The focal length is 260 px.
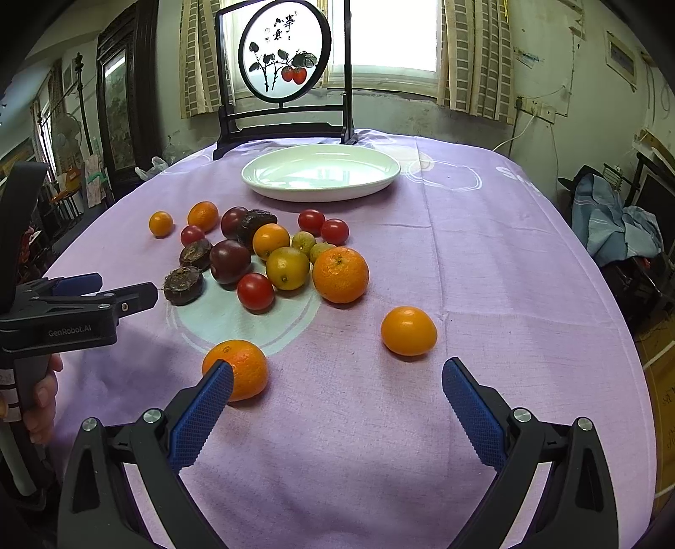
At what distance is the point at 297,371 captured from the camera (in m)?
0.17

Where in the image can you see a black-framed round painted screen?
(285, 59)

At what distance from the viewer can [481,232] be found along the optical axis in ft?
0.95

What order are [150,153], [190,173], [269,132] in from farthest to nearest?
[150,153] > [269,132] > [190,173]

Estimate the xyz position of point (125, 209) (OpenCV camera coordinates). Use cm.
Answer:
(-43.3, -15.9, 37.8)

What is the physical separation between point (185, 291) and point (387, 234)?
0.22 meters

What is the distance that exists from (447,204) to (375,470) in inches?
13.38

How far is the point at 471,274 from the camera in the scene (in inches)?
9.18

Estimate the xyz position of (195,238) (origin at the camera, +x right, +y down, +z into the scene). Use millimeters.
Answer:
(-166, -56, 263)

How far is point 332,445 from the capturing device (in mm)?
132

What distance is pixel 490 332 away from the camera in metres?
0.18

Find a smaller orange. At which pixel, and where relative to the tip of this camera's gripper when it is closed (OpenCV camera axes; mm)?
(408, 330), offset (44, -9, 33)

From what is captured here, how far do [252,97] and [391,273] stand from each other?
132.5cm

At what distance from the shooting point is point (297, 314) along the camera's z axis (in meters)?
0.21

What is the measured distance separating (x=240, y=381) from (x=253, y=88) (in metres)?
0.71

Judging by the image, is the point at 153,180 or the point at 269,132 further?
the point at 269,132

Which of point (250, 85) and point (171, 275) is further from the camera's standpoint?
point (250, 85)

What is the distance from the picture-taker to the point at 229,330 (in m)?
0.19

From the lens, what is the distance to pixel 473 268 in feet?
0.79
